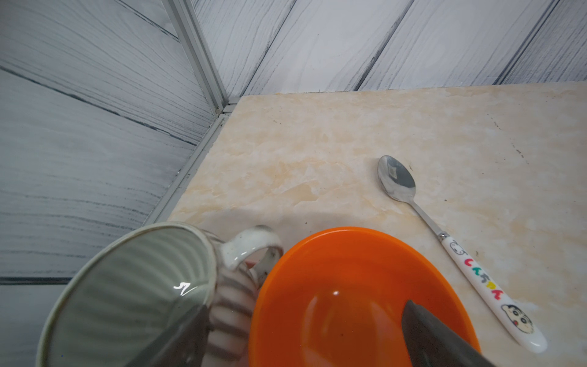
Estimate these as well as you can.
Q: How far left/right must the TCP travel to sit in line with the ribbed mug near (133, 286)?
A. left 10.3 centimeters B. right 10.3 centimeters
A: A
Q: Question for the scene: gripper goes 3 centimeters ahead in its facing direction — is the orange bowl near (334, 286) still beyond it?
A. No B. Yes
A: B
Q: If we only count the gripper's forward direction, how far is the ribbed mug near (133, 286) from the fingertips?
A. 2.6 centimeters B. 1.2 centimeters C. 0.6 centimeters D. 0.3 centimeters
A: A
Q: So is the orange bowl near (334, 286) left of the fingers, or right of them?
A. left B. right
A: B
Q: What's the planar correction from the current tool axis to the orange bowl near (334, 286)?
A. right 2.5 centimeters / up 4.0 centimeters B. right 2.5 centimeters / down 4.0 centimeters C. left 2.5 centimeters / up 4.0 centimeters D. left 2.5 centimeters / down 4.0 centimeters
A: B
